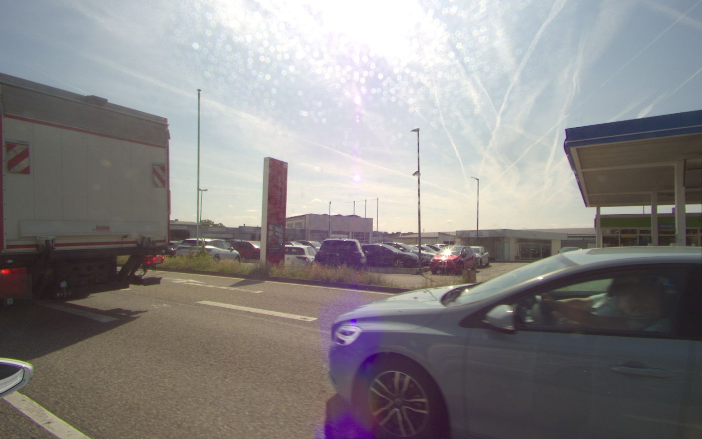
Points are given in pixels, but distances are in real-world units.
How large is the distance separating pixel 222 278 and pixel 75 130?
6.82 m

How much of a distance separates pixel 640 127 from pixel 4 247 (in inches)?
646

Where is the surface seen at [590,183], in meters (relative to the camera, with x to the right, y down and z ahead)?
(13.44, -2.31, 20.17)

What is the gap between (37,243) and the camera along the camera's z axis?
539 centimetres

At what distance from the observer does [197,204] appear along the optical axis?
52.6ft

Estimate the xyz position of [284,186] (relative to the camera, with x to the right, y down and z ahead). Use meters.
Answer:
(-2.69, -1.55, 14.42)

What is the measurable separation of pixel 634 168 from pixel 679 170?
4.94 ft

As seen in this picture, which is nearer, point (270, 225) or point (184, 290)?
point (184, 290)

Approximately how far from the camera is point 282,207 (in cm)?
1428

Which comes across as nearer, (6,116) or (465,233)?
(6,116)

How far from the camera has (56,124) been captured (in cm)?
558

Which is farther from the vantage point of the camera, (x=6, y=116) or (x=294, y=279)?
(x=294, y=279)

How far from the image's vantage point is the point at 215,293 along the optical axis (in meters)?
8.85

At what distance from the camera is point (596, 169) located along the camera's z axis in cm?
1641

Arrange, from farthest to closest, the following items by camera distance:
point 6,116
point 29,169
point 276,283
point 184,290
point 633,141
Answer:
point 633,141 > point 276,283 > point 184,290 > point 29,169 > point 6,116

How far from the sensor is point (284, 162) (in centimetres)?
1441

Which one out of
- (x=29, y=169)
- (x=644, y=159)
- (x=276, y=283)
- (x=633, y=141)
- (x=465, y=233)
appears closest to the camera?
(x=29, y=169)

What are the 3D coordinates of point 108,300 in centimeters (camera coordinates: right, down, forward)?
(-529, 154, 779)

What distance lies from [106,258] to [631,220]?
33.8 meters

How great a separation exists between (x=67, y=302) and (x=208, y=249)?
9.77 metres

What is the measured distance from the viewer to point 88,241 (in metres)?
5.98

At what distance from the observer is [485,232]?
4086 centimetres

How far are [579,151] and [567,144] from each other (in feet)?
3.69
